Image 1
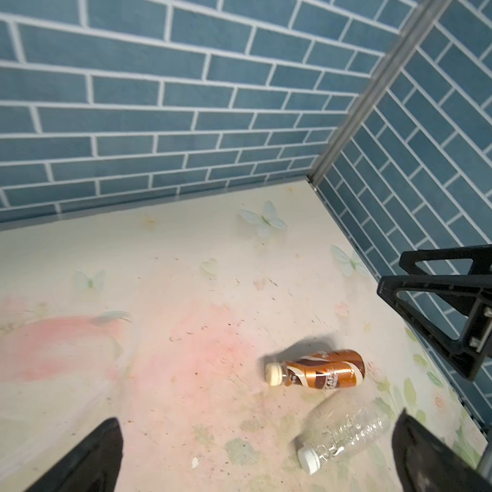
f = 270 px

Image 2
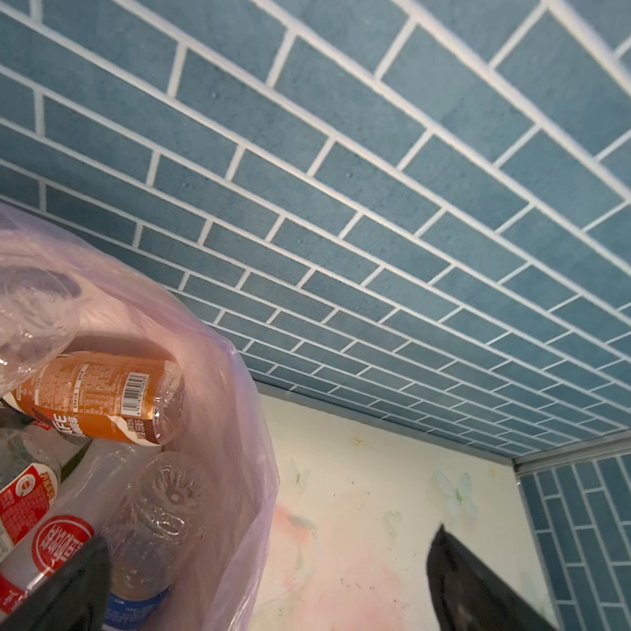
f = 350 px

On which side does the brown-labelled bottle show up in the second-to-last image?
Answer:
right
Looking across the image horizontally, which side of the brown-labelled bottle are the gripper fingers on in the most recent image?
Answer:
right
